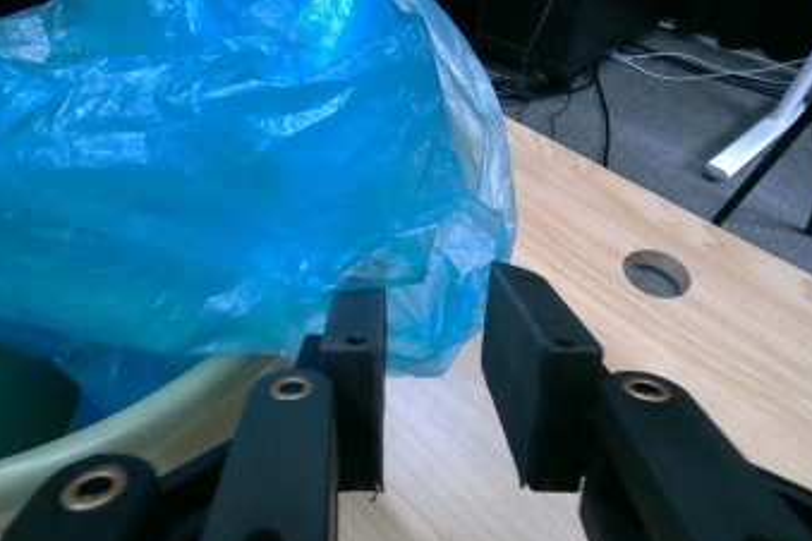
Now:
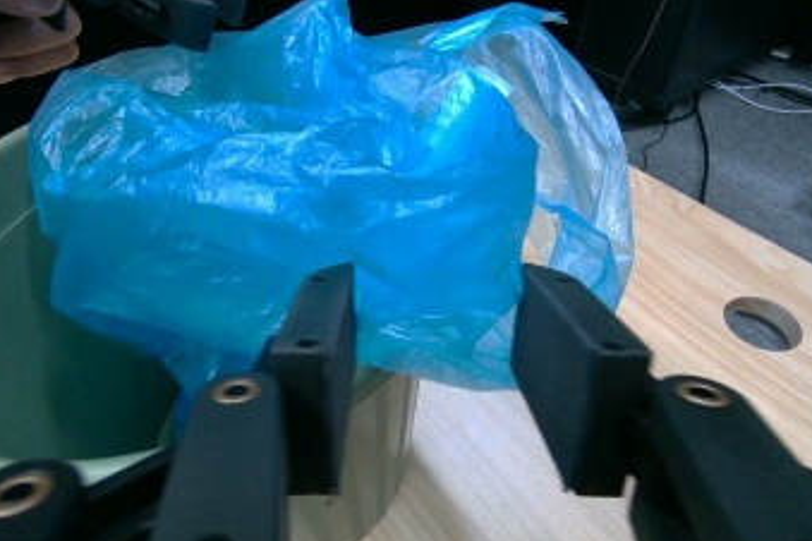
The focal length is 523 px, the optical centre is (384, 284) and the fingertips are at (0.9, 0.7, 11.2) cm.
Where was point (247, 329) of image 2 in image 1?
[138, 322]
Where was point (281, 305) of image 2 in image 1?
[176, 294]
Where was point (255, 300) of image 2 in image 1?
[145, 290]
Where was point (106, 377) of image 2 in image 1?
out of view
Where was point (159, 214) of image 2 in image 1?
[14, 195]
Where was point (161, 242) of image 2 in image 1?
[22, 230]
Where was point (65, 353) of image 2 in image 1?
out of view
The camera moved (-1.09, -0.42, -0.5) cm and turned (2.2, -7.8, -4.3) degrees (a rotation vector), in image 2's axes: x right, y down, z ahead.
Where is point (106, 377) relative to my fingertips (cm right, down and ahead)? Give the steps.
In image 1: out of view, so can't triangulate
Estimated depth ≈ 27.8 cm
Right of the camera = (x - centre x) × depth / focal length = (106 - 384) × 27.8 / 523 = -14.8 cm
Down from the camera = (y - centre y) × depth / focal length = (377 - 284) × 27.8 / 523 = 4.9 cm
From the fingertips = (right, down, depth) - fingertips = (-14.8, 4.9, 27.8) - (0.9, 0.7, 11.2) = (-15.7, 4.2, 16.6) cm
Between the fingers? no
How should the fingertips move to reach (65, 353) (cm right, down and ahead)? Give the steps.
In image 1: out of view, so can't triangulate
Estimated depth ≈ 25.4 cm
Right of the camera = (x - centre x) × depth / focal length = (65 - 384) × 25.4 / 523 = -15.5 cm
Down from the camera = (y - centre y) × depth / focal length = (353 - 284) × 25.4 / 523 = 3.4 cm
From the fingertips = (right, down, depth) - fingertips = (-15.5, 3.4, 25.4) - (0.9, 0.7, 11.2) = (-16.4, 2.7, 14.2) cm
Between the fingers? no
